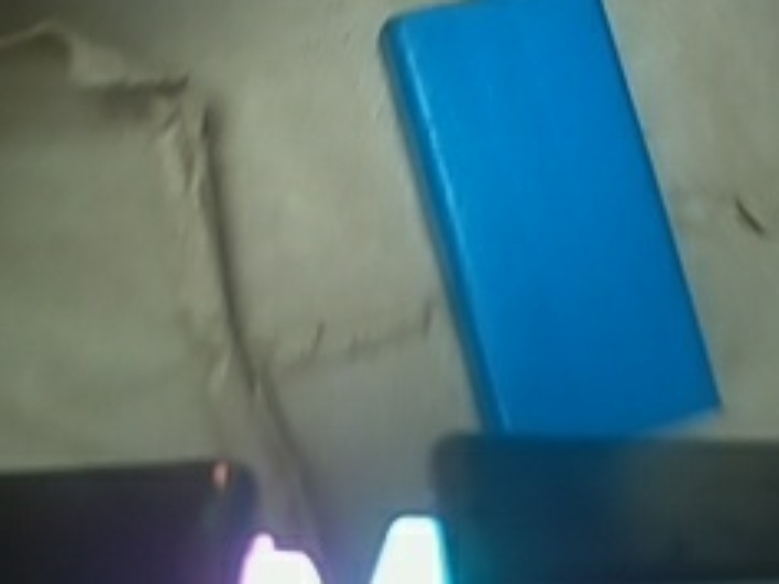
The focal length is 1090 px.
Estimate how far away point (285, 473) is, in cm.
15.1
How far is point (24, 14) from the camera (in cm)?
15.8
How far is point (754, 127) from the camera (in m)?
0.156
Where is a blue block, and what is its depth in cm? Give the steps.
Pixel: (585, 344)
Endpoints: (435, 246), (655, 187)
Span in the image = √((655 - 435)² + (246 - 187)²) = 228 px
Actual span ≈ 3.0 cm
Depth = focal length × actual span / span in the image = 1090 × 3.0 / 228 = 14.3 cm
